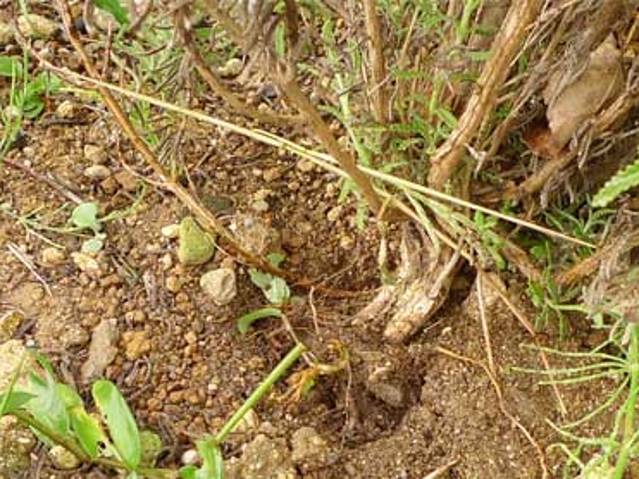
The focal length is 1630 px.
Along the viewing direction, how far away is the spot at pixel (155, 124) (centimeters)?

116.7 cm from the camera.

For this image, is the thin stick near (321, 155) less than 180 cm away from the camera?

Yes

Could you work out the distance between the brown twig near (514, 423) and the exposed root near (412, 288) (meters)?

Looks like 0.116 m.

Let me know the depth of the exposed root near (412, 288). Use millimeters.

I'd say 1106 mm.

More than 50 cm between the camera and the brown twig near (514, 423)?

Yes

